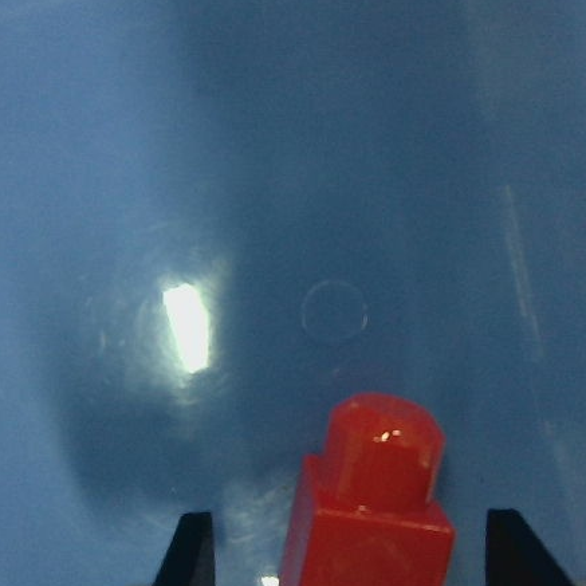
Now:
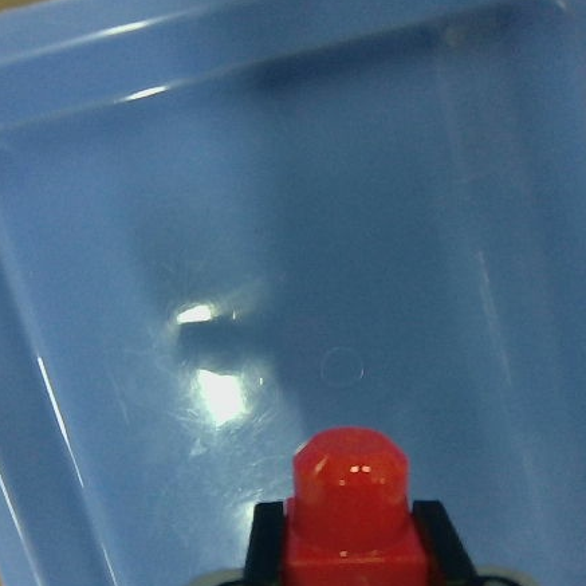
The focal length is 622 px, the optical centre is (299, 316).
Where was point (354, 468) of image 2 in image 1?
moved
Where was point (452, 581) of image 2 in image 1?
on the gripper
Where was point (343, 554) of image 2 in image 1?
on the gripper
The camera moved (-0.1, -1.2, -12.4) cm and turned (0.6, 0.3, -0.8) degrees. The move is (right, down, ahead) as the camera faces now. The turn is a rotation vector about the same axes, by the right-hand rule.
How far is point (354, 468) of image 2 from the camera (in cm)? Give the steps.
Match in image 1: it moved, so can't triangulate
Estimated depth ~ 13.4 cm
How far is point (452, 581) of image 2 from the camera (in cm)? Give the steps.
Match in image 1: it moves with the camera, so can't triangulate
Estimated depth ~ 11.3 cm
